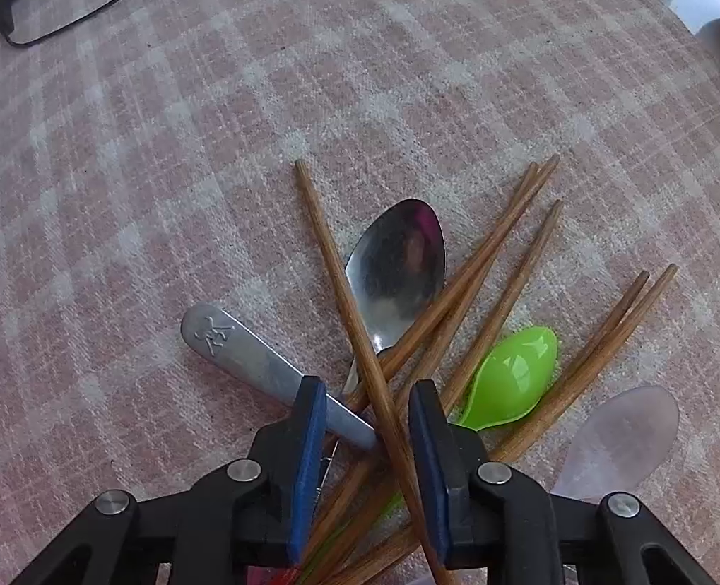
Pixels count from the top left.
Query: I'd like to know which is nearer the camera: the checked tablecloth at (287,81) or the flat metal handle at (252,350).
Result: The flat metal handle
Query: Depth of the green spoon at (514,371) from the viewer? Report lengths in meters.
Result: 0.138m
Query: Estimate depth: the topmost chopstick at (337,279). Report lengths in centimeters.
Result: 15.0cm
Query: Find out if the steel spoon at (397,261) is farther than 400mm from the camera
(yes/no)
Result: No
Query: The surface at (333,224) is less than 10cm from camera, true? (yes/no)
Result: No
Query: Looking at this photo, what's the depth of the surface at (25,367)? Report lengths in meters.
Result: 0.152m
